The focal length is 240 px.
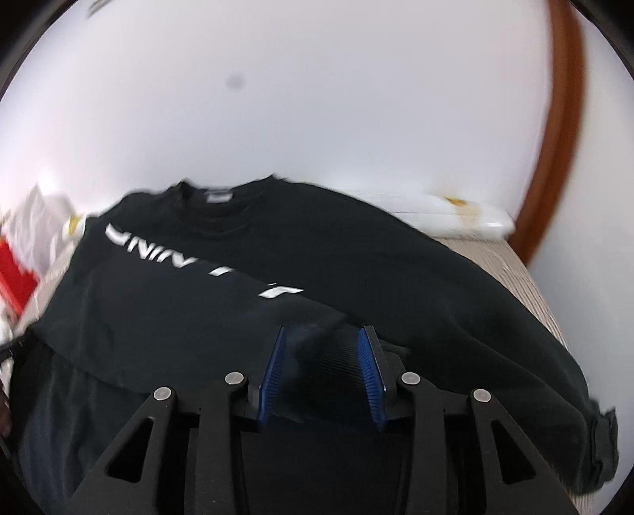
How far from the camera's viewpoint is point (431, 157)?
0.31 metres

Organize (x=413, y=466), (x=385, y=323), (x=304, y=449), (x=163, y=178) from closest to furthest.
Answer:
(x=413, y=466) → (x=304, y=449) → (x=385, y=323) → (x=163, y=178)

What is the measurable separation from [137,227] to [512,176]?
641mm

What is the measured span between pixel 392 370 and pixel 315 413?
6.6cm

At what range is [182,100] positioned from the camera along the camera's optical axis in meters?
0.25

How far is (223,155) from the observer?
1.028ft

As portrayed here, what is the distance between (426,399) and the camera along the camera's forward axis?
64 millimetres

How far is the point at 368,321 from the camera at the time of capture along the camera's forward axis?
20.4cm

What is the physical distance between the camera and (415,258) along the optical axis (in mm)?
251

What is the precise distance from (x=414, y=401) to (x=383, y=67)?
14.21 inches

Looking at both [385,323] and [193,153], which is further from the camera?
[193,153]

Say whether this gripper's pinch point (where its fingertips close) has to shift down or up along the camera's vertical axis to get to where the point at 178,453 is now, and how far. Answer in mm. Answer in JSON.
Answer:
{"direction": "down", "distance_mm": 18}

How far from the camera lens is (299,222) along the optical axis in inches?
11.86

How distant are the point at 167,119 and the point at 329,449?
0.44 m

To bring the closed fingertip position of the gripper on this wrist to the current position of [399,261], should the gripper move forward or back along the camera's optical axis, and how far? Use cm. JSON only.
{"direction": "forward", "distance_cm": 12.3}

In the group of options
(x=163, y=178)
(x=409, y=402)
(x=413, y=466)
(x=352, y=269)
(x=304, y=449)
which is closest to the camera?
(x=413, y=466)

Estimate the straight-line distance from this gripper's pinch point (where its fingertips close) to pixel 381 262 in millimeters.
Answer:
147

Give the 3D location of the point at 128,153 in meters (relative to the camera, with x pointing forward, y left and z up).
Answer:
(0.289, 0.332, 0.202)

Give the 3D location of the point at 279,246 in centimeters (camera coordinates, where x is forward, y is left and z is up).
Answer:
(28.4, 4.8, 2.7)

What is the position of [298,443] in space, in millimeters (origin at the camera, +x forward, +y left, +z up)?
(110, 12, -97)

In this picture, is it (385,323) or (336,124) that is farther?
(336,124)

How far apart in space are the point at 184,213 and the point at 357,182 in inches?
10.27

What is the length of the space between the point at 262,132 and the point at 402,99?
201 mm

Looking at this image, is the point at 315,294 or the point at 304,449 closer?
the point at 304,449

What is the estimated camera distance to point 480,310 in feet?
0.65

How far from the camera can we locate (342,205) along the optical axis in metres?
0.30

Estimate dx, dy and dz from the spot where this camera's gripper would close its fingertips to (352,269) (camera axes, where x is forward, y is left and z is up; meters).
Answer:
(0.123, -0.033, 0.036)
